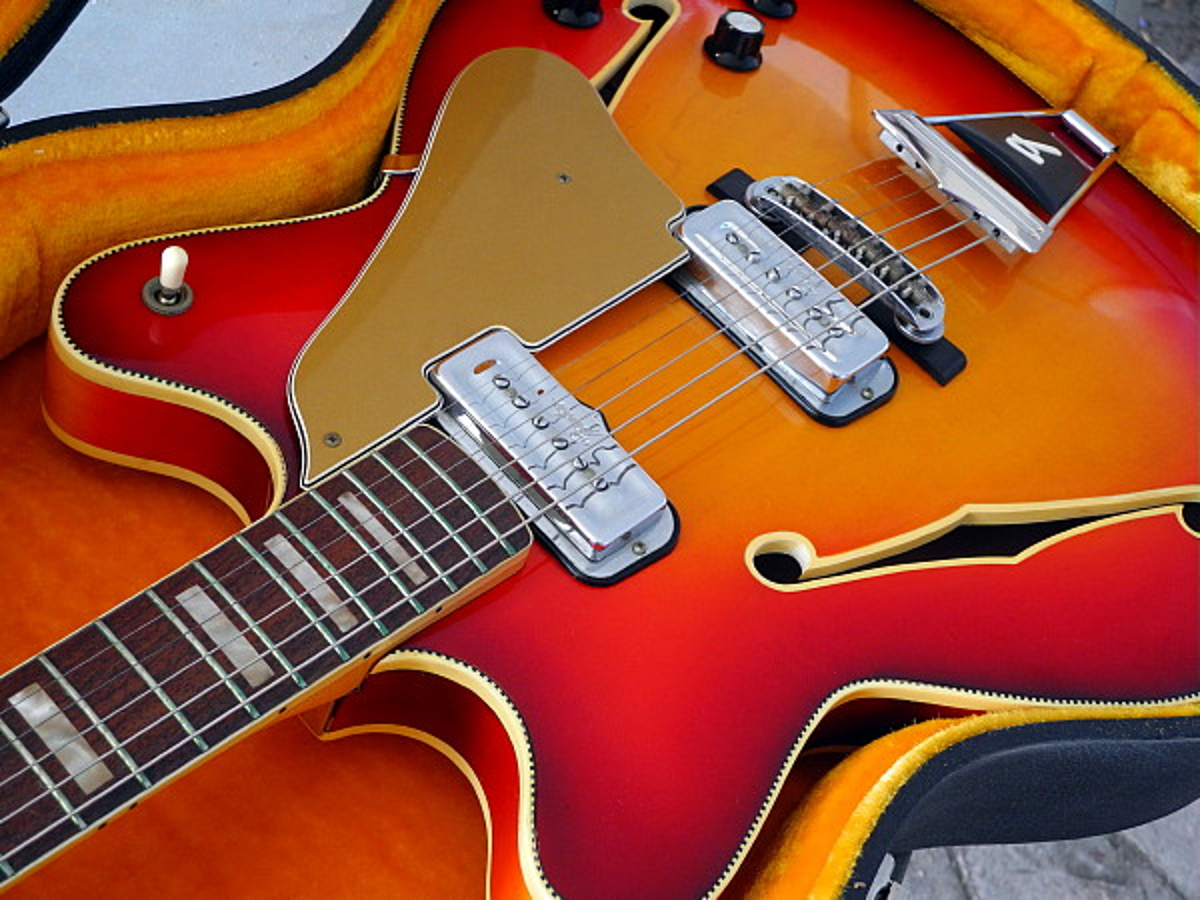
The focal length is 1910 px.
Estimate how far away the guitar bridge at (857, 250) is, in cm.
69.2
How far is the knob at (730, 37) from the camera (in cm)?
76.9
